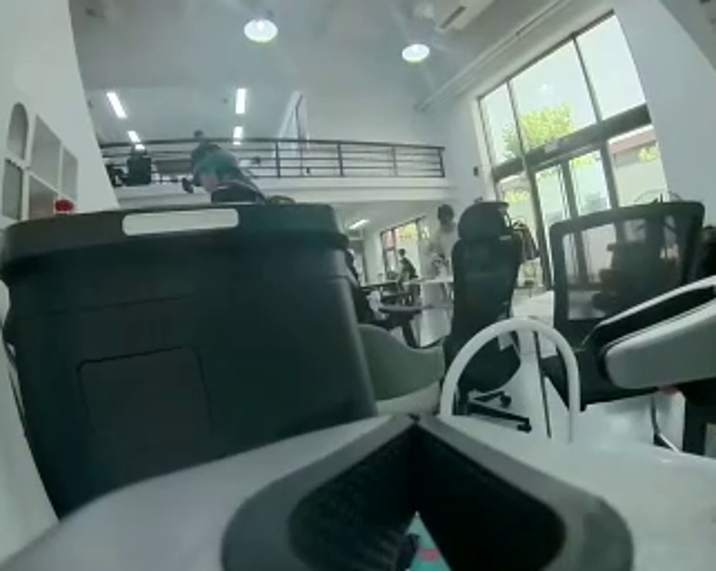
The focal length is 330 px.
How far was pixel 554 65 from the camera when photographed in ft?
13.218

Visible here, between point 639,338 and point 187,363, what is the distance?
1.477 feet

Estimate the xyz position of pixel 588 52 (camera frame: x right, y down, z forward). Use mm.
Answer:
(3304, -3422, 3491)

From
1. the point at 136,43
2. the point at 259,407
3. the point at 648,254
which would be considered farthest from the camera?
the point at 136,43

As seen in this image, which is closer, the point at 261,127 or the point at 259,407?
the point at 259,407

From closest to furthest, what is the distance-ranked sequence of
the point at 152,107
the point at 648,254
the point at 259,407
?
the point at 259,407, the point at 648,254, the point at 152,107

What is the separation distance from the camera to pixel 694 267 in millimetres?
699

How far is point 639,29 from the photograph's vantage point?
99.94 inches

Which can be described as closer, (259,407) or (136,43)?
(259,407)

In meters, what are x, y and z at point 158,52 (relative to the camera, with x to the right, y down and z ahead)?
(-3.299, -3.566, 4.291)

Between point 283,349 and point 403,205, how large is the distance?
5.871 meters

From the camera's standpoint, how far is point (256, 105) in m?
5.603

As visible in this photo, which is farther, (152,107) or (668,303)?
(152,107)

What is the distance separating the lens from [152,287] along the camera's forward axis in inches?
15.06

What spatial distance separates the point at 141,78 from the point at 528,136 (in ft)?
21.668

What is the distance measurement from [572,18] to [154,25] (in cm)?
622.7

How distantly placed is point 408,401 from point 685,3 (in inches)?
113.14

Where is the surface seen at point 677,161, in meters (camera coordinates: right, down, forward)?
(3.710, -1.403, 2.696)

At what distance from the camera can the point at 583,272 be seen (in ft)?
2.731

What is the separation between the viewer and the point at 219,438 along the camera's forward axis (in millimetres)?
417

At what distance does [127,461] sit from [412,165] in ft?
20.863

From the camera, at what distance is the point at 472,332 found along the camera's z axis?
4.319ft

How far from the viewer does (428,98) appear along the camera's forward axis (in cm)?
569.9
